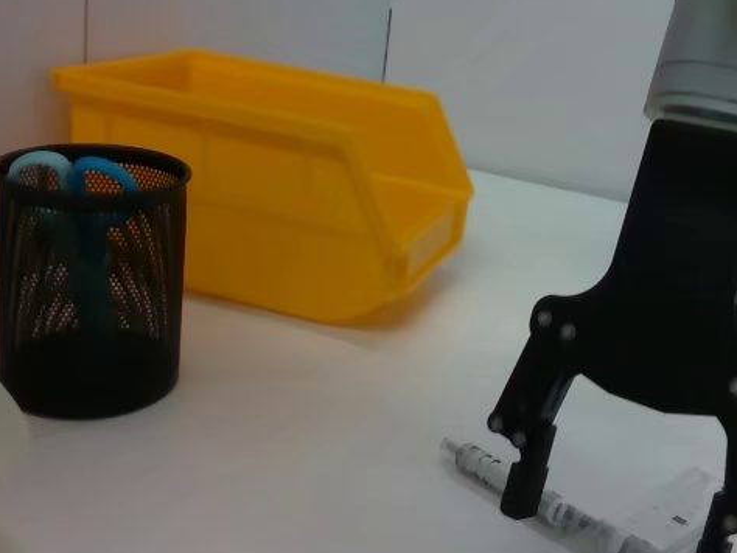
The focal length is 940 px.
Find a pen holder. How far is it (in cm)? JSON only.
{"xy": [90, 260], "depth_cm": 39.5}
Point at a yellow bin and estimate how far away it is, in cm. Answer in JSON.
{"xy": [330, 190], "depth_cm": 50.7}
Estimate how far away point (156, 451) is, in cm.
40.0
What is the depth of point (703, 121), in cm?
28.2
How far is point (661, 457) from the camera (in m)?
0.447
